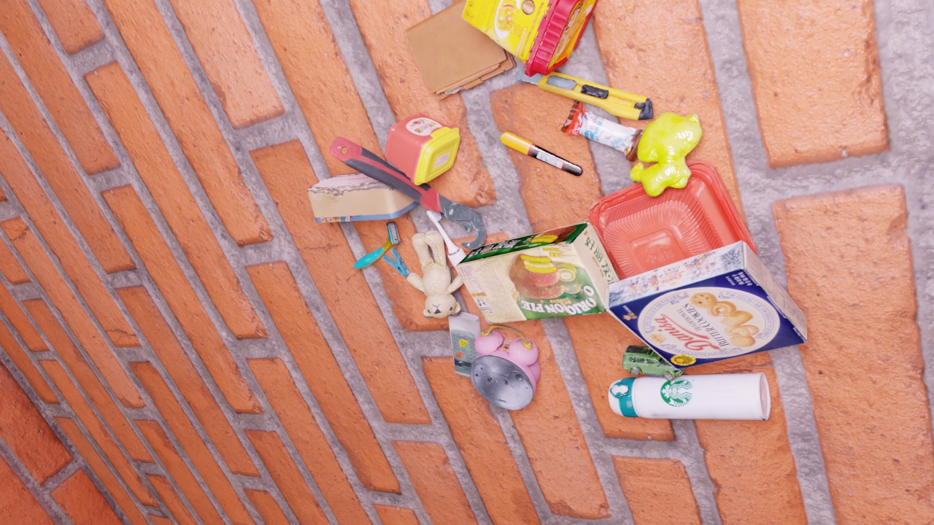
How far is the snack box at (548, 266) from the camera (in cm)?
97.9
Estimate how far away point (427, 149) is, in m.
0.926
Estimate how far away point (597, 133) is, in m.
0.846
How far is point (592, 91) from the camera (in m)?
0.838
